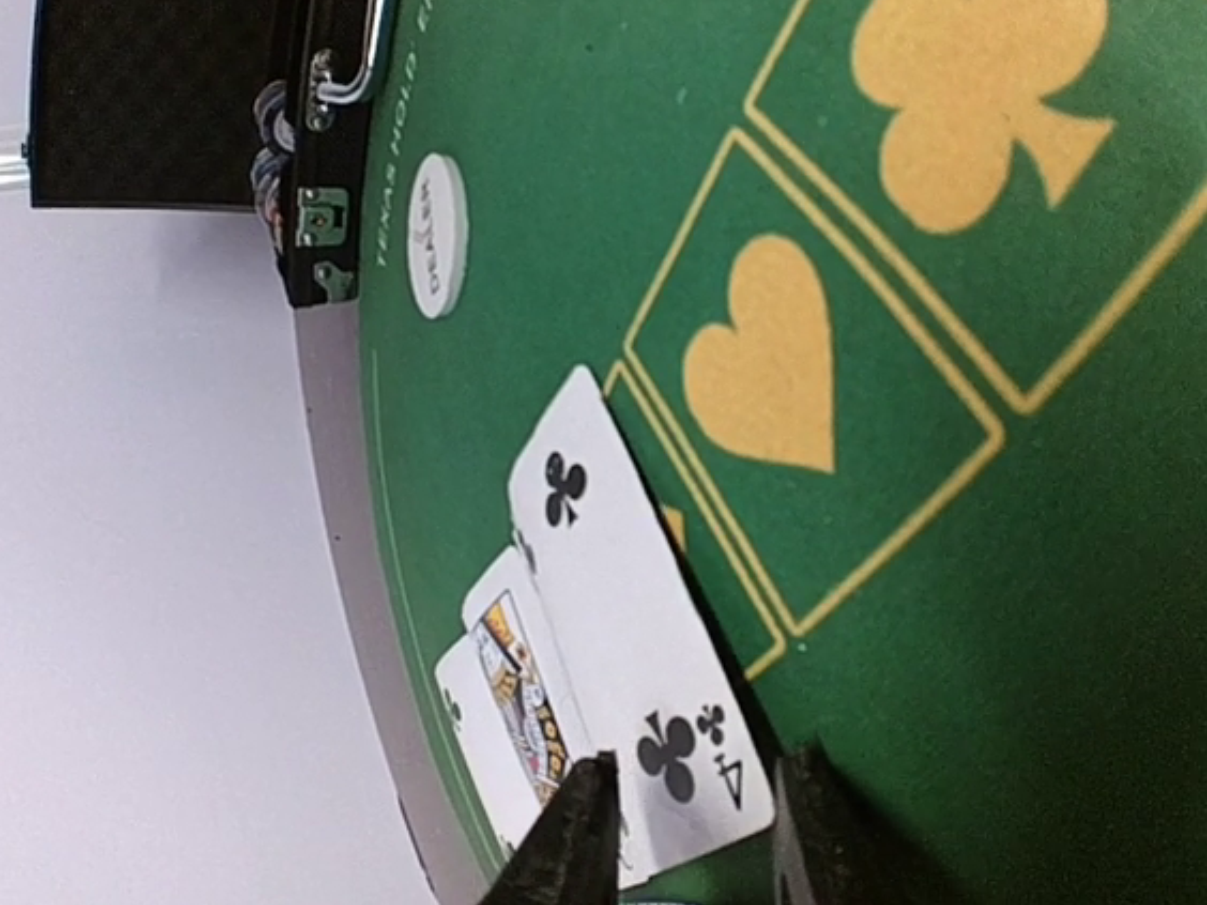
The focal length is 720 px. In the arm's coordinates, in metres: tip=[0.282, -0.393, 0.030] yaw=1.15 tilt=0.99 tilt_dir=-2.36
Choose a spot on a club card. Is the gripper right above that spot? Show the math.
Club card: pixel (655, 698)
Spot straight below the gripper: (750, 764)
Gap right in the image ~ -0.024 m
Gap up in the image ~ 0.000 m
Image right, in the arm's axes = (cos(yaw), sin(yaw)) = (cos(1.15), sin(1.15)) = (0.408, 0.913)
Image up, in the arm's axes = (-sin(yaw), cos(yaw)) = (-0.913, 0.408)
Move = gap right * image right + gap up * image up = -0.024 * (0.408, 0.913) + 0.000 * (-0.913, 0.408) = (-0.010, -0.022) m
Target = tip + move = (0.282, -0.393) + (-0.010, -0.022) = (0.272, -0.415) m
Length of the move = sqrt((-0.010)**2 + (-0.022)**2) = 0.024 m
Lined up (within 0.02 m)? 0.024 >= 0.02, so no
